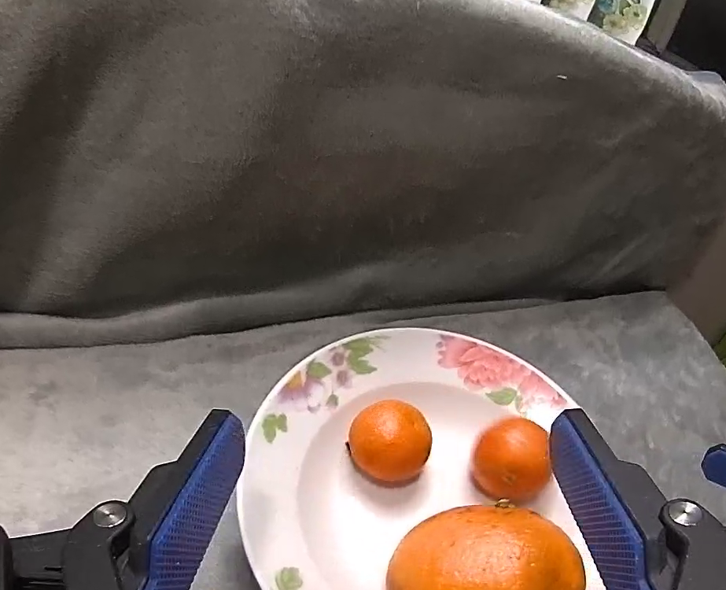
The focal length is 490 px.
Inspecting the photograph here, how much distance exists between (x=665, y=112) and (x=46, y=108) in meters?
0.345

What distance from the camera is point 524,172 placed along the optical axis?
26.1 centimetres

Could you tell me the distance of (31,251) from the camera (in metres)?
0.203

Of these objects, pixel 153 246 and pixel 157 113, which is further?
pixel 153 246

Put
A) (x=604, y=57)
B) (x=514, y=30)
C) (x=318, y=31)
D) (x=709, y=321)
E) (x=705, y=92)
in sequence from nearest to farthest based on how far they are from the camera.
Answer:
1. (x=318, y=31)
2. (x=514, y=30)
3. (x=604, y=57)
4. (x=705, y=92)
5. (x=709, y=321)

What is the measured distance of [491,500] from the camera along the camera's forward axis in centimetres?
21.4

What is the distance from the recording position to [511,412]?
0.240 metres

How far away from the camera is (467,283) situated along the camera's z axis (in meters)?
0.315

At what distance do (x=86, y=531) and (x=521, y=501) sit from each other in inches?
7.71

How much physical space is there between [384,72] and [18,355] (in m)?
0.232

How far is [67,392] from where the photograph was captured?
0.205m

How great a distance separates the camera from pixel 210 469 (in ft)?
0.328

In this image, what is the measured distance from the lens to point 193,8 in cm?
15.2

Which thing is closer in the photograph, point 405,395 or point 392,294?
point 405,395

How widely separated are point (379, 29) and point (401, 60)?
0.018 m

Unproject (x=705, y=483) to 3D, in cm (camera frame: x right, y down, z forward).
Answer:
(22.3, 12.7, 24.3)

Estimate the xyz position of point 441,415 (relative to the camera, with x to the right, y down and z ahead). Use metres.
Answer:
(0.040, 0.062, 0.240)

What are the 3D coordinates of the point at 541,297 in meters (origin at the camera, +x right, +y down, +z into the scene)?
(0.135, 0.002, 0.349)

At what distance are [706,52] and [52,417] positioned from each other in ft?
5.874

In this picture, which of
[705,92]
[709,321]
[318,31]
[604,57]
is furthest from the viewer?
[709,321]

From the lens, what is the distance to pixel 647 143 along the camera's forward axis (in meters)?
0.271

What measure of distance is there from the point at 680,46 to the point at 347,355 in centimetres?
152.5

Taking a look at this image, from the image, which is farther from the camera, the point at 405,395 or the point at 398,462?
the point at 405,395
